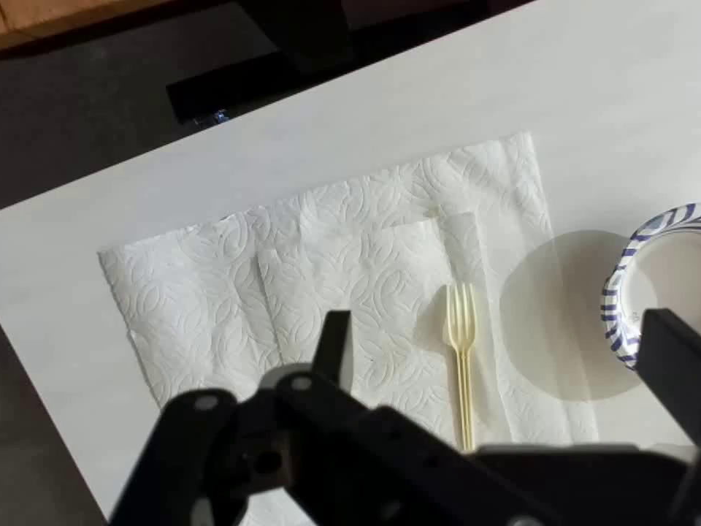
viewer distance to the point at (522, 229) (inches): 17
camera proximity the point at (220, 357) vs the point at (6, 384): point at (220, 357)
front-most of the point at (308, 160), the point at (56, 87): point at (308, 160)
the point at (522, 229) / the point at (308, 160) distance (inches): 7
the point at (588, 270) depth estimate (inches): 17
